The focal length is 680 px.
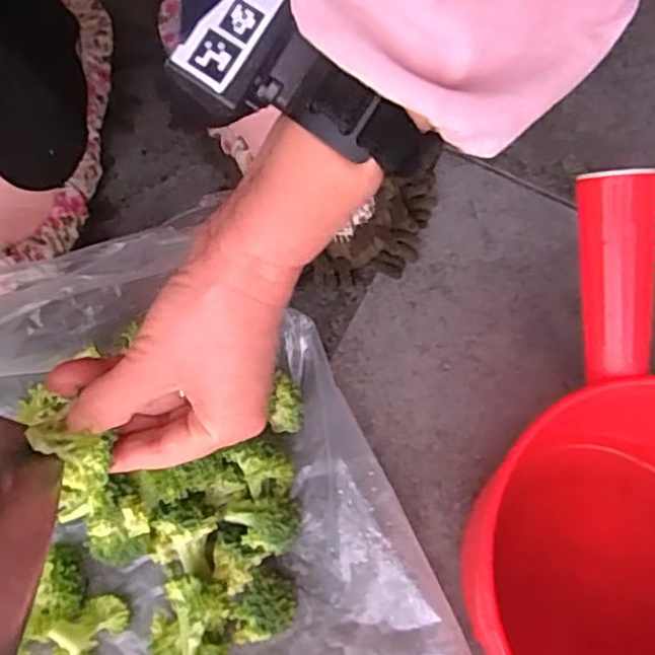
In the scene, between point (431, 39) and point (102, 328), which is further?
point (102, 328)

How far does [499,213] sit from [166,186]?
0.232 m

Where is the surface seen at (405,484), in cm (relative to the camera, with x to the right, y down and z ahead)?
(4.6, 9.3, 40.4)

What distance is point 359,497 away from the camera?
379mm

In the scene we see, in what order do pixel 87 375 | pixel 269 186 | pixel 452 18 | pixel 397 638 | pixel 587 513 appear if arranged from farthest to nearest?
pixel 587 513, pixel 397 638, pixel 87 375, pixel 269 186, pixel 452 18

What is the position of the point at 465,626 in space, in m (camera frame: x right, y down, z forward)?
(0.076, 0.163, 0.370)

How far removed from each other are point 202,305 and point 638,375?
217 millimetres

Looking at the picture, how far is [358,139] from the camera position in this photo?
0.246 meters

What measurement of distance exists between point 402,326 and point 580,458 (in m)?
0.137

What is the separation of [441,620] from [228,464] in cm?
14.1

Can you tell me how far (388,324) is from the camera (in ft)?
1.444

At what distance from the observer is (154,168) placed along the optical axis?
1.544 feet

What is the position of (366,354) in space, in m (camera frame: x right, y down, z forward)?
(0.025, 0.017, 0.431)

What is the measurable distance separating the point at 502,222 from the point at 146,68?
0.282m

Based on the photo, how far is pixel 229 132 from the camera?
435 millimetres

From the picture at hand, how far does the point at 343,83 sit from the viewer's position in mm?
240

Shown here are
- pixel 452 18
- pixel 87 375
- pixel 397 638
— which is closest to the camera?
pixel 452 18

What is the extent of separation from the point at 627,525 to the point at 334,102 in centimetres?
31.1

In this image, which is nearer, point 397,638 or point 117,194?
point 397,638

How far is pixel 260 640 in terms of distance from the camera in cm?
35.6

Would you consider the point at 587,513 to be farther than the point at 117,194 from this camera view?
No

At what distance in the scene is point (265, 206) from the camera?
0.256 metres

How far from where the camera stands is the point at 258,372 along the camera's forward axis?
282mm
